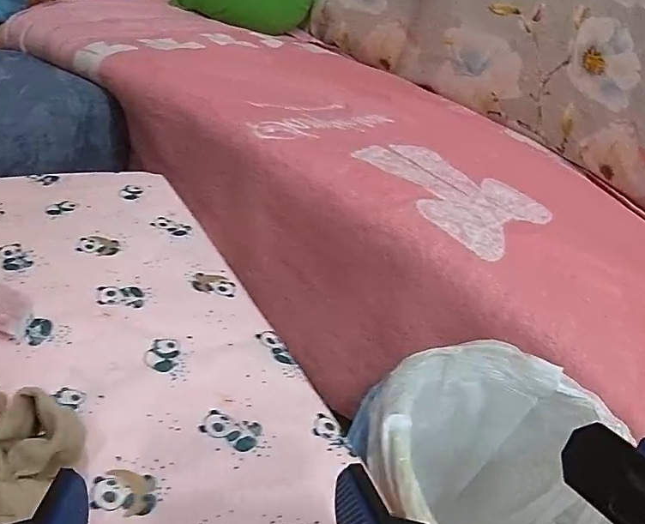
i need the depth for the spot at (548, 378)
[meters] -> Approx. 0.430 metres
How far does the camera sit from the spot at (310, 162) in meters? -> Approx. 0.577 metres
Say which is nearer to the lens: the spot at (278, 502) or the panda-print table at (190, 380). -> The spot at (278, 502)
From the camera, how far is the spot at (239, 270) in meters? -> Approx. 0.661 metres
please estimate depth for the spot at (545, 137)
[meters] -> Approx. 1.045 metres
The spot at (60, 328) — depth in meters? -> Approx. 0.318 metres
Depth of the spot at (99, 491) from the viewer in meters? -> Approx. 0.234 metres
